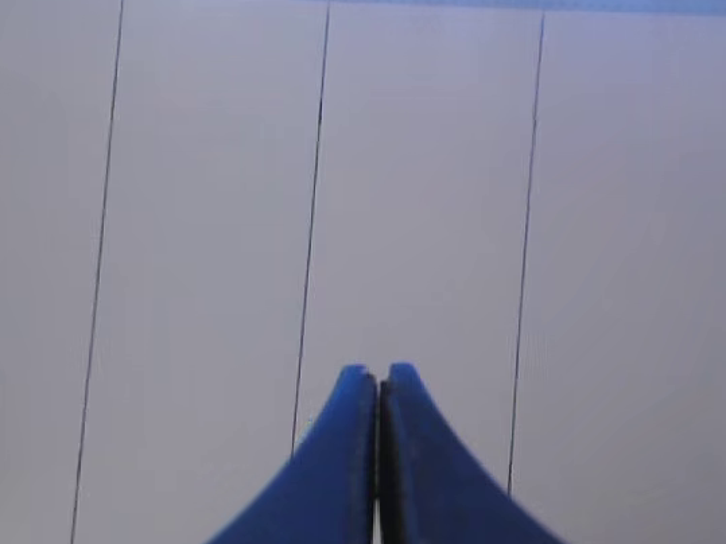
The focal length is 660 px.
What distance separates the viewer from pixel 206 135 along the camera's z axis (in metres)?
1.141

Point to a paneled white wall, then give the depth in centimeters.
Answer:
(216, 217), 115.0 centimeters

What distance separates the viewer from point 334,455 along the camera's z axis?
8.8cm

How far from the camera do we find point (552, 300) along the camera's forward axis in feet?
3.594

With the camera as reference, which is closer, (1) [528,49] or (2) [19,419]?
(1) [528,49]

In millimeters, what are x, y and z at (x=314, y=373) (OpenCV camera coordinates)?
(-84, 175, 1152)

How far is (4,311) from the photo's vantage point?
1.211 m

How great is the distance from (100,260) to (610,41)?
944mm

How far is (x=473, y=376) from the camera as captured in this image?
44.13 inches

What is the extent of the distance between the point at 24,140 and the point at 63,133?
7.4 centimetres

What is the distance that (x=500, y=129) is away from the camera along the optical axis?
1.084m

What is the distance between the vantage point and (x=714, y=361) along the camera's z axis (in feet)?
3.506

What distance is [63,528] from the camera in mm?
1222

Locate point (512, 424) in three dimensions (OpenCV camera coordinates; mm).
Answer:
(251, 256, 1117)

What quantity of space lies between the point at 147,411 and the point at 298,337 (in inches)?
11.93

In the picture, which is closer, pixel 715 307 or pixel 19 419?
pixel 715 307

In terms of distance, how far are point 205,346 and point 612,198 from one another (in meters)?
0.735
